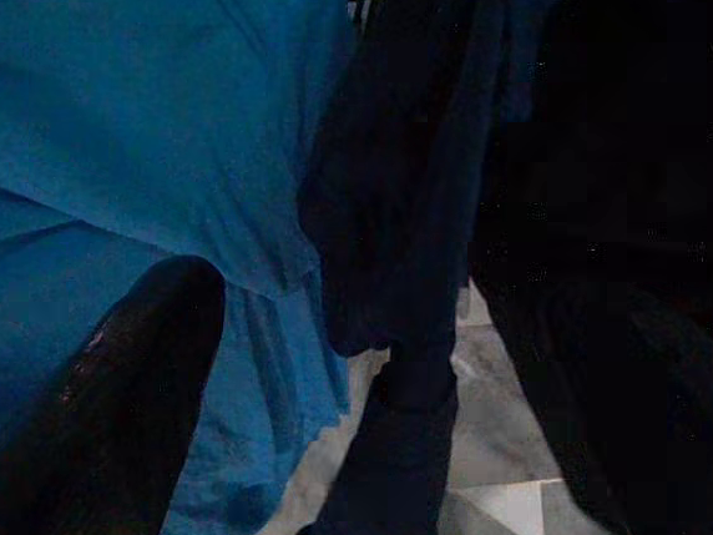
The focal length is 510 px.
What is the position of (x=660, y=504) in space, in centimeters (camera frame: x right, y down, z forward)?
(4.1, 3.2, 6.9)

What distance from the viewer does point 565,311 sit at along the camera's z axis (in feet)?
0.30

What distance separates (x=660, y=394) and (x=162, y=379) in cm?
6.8

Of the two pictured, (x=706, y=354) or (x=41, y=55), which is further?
(x=41, y=55)

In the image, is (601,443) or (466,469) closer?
(601,443)

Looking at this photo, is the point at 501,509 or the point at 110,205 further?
the point at 501,509

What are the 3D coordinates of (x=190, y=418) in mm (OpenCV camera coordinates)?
(-28, 26, 86)

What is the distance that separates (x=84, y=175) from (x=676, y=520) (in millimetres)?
182

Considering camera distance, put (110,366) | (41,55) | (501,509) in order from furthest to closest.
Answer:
(501,509)
(41,55)
(110,366)

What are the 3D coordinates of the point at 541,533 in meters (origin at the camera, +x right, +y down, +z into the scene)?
(0.278, 0.400, 0.770)

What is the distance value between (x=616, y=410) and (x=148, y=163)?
18.7cm

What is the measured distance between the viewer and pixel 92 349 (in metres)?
0.07

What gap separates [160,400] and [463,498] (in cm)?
81.1

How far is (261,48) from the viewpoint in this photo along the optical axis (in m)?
0.24

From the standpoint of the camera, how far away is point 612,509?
0.07 metres

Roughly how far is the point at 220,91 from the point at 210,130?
0.059ft

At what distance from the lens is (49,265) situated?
17.3 cm

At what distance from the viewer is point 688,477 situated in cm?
6.4

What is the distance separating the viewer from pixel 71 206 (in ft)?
0.54

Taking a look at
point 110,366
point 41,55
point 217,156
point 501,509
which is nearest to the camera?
point 110,366

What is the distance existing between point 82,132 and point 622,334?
6.94 inches

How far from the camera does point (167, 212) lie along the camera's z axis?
21.0 cm

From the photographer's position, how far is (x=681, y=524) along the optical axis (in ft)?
0.21
